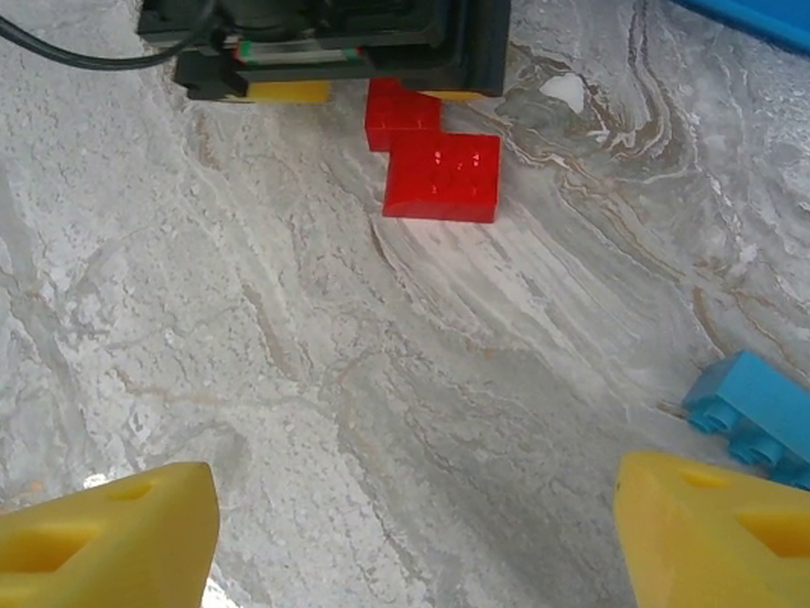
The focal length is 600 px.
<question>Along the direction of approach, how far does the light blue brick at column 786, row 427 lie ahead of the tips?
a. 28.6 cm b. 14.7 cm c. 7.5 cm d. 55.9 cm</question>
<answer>c</answer>
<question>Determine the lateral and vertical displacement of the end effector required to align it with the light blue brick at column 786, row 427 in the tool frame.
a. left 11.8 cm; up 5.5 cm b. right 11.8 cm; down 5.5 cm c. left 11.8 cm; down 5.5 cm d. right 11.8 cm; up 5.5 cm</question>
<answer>b</answer>
